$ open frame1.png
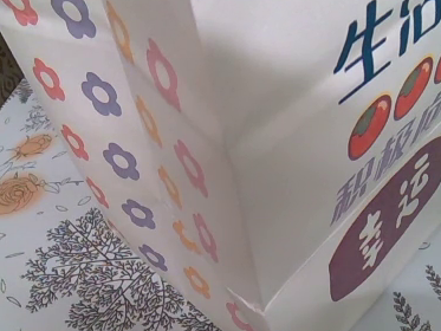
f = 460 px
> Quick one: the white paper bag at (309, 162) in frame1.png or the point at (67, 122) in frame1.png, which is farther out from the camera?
Probably the point at (67, 122) in frame1.png.
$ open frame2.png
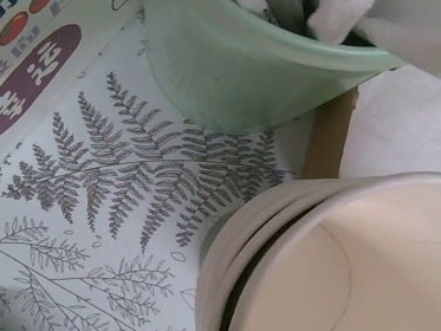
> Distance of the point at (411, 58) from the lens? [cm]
Close to 9.4 centimeters.
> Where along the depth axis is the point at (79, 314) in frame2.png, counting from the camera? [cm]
It's about 25.4 centimeters away.
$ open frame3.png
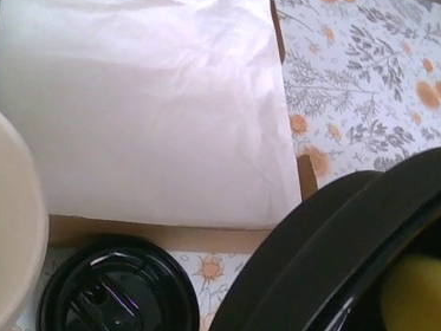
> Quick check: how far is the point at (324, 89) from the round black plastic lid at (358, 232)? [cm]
About 43.1 centimeters, straight-line.
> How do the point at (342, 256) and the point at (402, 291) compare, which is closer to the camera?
the point at (342, 256)
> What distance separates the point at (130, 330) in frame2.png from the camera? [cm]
I'd say 25.7 centimeters.
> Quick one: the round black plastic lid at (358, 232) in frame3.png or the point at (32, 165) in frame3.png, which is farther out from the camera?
The more distant is the point at (32, 165) in frame3.png.
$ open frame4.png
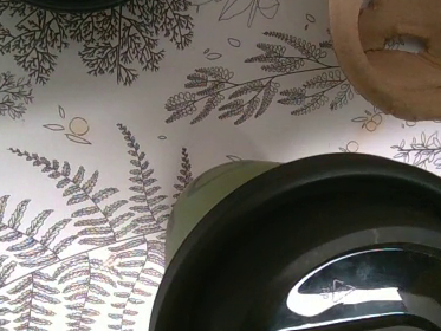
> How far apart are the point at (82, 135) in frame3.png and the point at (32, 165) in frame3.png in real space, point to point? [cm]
Around 14.3 centimeters, point to point.
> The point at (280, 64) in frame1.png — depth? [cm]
7.5 centimeters.
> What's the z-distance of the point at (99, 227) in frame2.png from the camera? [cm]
Maybe 25.9 centimeters.
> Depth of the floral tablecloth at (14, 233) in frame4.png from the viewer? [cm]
It's about 18.8 centimeters away.
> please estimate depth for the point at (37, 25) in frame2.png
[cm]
Roughly 18.7 centimeters from the viewpoint.
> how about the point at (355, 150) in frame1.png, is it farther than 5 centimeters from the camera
yes
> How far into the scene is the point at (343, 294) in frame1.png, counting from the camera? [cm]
Depth: 14.4 centimeters.
